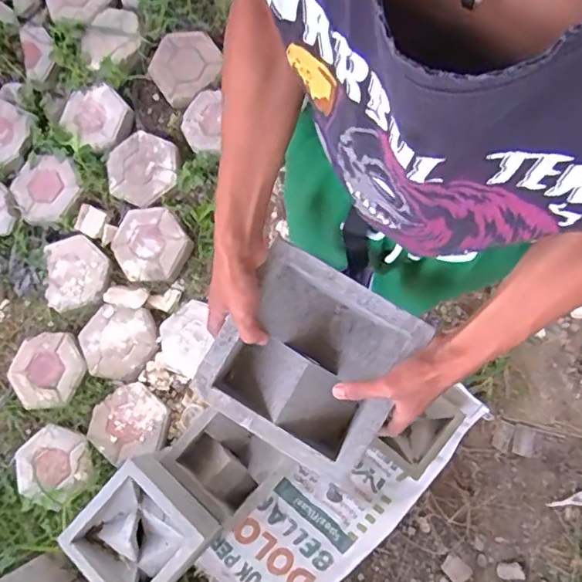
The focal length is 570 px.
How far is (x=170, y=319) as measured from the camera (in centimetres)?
150.3

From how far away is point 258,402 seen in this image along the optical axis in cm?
63.2

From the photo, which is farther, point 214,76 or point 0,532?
point 214,76

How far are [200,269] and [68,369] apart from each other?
0.43 m

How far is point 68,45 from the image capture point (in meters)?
1.62

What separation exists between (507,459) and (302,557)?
0.56 m

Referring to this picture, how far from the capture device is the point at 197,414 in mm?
1495

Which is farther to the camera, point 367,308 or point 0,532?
point 0,532

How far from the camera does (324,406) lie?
2.120 ft

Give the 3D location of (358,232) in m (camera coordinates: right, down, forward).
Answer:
(0.069, -0.060, 0.583)

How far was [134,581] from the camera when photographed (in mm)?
1005

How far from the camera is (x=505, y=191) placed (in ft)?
1.00

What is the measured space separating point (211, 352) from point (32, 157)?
126.5cm

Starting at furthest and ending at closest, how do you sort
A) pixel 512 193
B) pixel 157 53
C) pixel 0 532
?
pixel 157 53 > pixel 0 532 > pixel 512 193

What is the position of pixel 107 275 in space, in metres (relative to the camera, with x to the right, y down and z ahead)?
(-0.499, -0.041, 1.549)

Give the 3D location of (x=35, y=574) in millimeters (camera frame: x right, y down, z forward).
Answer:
(-561, 624, 1250)

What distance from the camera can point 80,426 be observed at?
1458 millimetres

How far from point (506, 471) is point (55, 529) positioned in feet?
3.65

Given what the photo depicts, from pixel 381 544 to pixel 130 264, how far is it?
96.2cm

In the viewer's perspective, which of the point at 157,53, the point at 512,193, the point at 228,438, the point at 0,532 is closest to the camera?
the point at 512,193

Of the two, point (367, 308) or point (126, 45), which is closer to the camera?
point (367, 308)

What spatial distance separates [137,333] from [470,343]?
43.92 inches

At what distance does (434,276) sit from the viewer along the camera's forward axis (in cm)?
64.4
